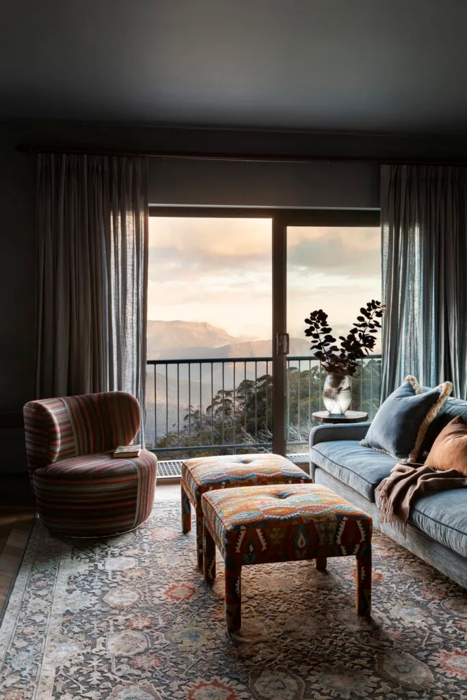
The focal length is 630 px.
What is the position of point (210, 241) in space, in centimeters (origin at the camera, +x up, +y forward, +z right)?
(98, 569, -20)

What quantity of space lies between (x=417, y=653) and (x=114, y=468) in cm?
198

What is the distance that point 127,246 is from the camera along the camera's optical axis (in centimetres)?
484

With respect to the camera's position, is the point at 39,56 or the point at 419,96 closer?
the point at 39,56

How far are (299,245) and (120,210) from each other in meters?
1.53

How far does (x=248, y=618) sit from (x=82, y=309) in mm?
2772

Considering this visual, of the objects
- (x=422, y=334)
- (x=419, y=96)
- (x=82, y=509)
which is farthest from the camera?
(x=422, y=334)

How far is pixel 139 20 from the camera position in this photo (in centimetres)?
318

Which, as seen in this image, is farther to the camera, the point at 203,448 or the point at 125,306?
the point at 203,448

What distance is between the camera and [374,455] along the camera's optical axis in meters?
3.91

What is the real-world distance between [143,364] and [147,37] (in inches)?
92.7

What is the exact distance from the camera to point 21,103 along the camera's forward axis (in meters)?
4.38

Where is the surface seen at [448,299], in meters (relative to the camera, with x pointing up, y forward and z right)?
(0.43, 5.27, 1.80)

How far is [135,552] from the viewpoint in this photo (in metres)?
3.50

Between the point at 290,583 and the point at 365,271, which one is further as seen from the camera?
the point at 365,271

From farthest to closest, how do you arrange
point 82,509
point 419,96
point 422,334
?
point 422,334 → point 419,96 → point 82,509

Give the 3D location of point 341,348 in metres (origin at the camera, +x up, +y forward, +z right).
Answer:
(0.01, 5.39, 0.93)

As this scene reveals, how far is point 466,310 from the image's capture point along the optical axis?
17.5 ft

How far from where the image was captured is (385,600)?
2.86 m

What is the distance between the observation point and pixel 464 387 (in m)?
5.26

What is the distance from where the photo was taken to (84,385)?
467 centimetres

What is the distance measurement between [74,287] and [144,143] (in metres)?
1.26

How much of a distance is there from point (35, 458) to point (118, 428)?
63 cm
